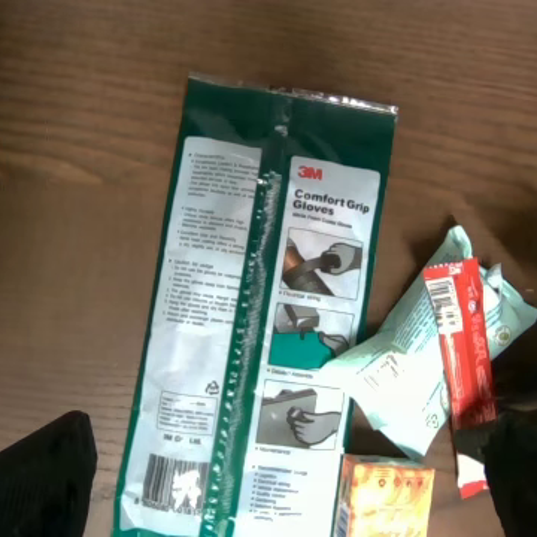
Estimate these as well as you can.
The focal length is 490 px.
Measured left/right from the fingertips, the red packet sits 10 cm to the right.
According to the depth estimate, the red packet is 29 cm from the camera.
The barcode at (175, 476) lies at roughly 28 cm from the camera.
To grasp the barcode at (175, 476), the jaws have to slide left.
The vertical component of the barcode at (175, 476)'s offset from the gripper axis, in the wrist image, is 16 cm down.
